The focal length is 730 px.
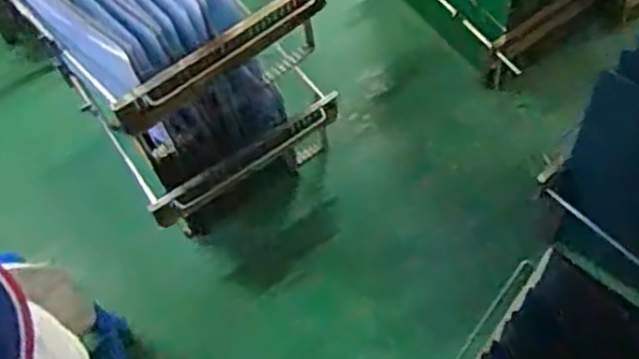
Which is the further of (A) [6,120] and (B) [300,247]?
(A) [6,120]

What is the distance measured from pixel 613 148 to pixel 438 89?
1.732 ft

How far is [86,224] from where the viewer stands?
1.816m

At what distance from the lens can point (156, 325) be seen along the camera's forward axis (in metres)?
1.694

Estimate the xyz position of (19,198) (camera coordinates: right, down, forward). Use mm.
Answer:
(-700, 36, 1867)

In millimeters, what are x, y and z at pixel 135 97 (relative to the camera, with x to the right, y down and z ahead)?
(-292, -135, 1226)

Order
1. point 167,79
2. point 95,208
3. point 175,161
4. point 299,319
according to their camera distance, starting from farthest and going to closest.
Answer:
point 95,208, point 299,319, point 175,161, point 167,79

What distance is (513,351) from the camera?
1635mm

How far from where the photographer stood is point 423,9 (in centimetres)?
193.1

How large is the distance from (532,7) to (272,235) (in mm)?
823

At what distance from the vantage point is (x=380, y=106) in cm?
192.5

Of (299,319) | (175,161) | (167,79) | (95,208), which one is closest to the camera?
(167,79)

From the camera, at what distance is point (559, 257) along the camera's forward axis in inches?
61.77

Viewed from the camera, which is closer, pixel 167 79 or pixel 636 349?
pixel 167 79

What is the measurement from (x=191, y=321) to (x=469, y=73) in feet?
2.944

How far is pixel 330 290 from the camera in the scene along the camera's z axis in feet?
5.403

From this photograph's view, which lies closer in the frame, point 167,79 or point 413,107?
point 167,79

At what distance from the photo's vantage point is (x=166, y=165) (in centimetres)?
147.7

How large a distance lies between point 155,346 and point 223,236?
0.887ft

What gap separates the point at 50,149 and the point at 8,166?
0.333ft

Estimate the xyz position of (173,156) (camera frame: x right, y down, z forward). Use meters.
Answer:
(-0.280, -0.049, 1.483)

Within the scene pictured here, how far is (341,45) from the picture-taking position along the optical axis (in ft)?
6.517

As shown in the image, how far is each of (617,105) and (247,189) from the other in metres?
0.880
